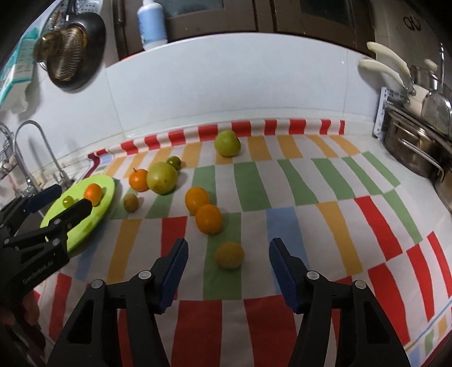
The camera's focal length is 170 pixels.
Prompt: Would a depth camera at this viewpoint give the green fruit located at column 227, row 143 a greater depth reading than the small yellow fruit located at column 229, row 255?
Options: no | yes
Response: yes

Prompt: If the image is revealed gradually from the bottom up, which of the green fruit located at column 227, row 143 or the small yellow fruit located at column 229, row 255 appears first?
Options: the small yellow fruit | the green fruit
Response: the small yellow fruit

